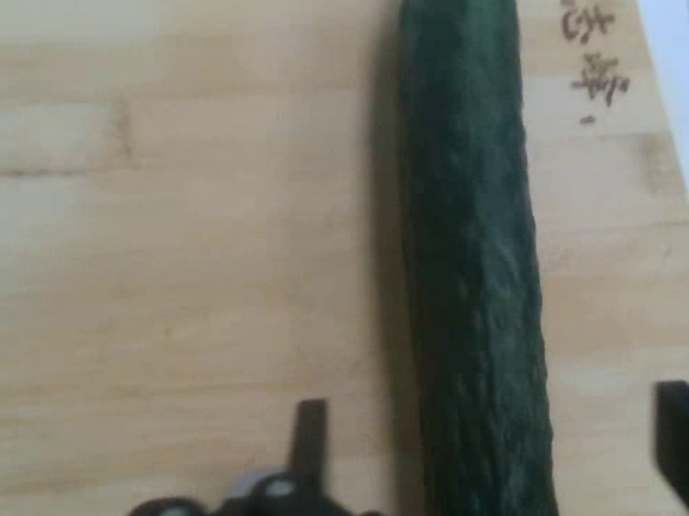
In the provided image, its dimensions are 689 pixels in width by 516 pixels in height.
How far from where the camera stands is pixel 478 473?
0.210 meters

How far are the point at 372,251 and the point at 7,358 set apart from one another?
0.363 feet

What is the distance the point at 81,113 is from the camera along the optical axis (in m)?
0.271

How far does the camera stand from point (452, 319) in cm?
22.5

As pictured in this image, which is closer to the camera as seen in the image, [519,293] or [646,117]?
[519,293]

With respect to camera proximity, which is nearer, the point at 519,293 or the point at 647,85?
the point at 519,293

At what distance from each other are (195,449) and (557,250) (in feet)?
0.422

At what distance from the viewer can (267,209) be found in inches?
10.44

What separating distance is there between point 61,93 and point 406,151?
0.367 ft

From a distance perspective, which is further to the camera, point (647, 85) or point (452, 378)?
point (647, 85)

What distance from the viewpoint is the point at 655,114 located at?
29.0 centimetres

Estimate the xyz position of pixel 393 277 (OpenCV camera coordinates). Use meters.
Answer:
(0.015, 0.006, 0.262)

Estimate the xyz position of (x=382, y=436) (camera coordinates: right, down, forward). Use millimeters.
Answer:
(11, 52, 245)

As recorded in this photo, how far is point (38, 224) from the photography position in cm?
25.9

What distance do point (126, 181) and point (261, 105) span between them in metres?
0.050

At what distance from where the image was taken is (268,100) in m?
0.279

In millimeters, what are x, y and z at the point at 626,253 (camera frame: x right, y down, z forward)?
(89, -1, 272)

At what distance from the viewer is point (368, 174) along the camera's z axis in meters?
0.273

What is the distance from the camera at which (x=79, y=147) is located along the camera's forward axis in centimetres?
26.6

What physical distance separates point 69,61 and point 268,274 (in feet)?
0.316

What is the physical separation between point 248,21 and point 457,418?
6.04 inches
